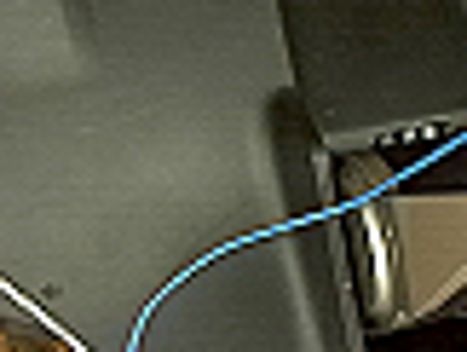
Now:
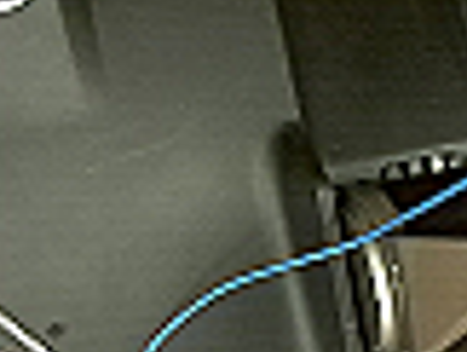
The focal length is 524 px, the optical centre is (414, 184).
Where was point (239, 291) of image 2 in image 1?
[239, 250]
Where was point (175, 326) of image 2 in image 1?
[174, 285]
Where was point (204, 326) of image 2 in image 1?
[204, 287]
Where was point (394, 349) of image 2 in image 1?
[389, 308]
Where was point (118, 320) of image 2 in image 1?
[114, 282]
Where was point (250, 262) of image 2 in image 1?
[249, 223]
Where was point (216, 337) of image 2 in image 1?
[212, 300]
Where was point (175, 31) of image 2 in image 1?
out of view
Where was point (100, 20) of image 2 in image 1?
out of view
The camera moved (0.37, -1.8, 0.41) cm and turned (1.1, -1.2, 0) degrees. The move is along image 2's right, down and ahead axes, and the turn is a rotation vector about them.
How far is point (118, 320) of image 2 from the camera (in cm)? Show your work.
In image 1: (114, 282)
Lens distortion: small
Corrected for the turn = (114, 282) rotated by (-1.1, 1.2, 0) degrees = (127, 291)
Parallax in y = 291 − 320 = -29 px
Pixels from centre = 291 − 184 = 107 px
Depth = (focal length × move down − pixels from centre × move ahead) ÷ parallax = (524 × (-1.8) − 107 × 0.41) ÷ (-29) = (-943.2 − 43.87) ÷ (-29) = -987.07 ÷ (-29) = 34.0 cm
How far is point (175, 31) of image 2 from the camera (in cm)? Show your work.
In image 1: out of view, so can't triangulate
Depth by eye ≈ 37.0 cm
